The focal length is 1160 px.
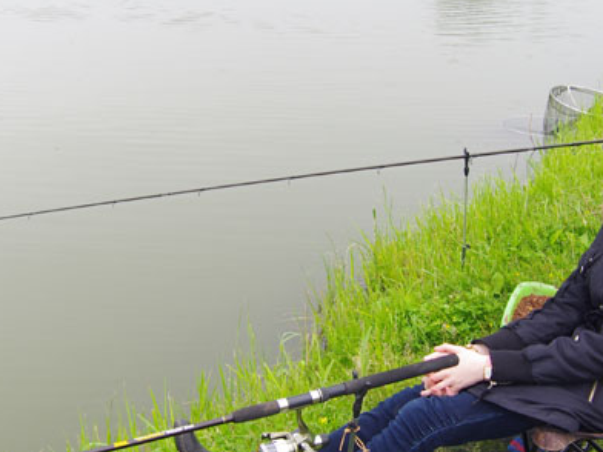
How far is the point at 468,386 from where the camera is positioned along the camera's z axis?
320 centimetres

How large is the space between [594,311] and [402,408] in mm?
686

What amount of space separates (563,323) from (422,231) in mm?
3064

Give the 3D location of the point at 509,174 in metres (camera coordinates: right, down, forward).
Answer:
(1.56, -0.38, 8.57)

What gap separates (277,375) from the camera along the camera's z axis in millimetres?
4875

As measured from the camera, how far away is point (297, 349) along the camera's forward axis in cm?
617

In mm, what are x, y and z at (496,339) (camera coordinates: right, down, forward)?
(585, 339, 3449)

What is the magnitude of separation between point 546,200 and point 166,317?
2256mm

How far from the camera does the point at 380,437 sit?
3271 mm

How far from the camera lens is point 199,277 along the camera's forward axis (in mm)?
7196

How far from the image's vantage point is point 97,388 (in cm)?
597

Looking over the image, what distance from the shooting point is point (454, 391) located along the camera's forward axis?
313 centimetres

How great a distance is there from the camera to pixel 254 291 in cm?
698

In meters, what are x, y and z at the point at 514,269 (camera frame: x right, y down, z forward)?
(0.99, 0.20, 5.30)

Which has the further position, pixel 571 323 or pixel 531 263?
pixel 531 263

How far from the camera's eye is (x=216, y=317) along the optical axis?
6.67m

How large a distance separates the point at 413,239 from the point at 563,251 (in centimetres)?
125

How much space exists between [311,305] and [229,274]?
75 cm

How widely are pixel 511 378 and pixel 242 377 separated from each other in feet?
7.66
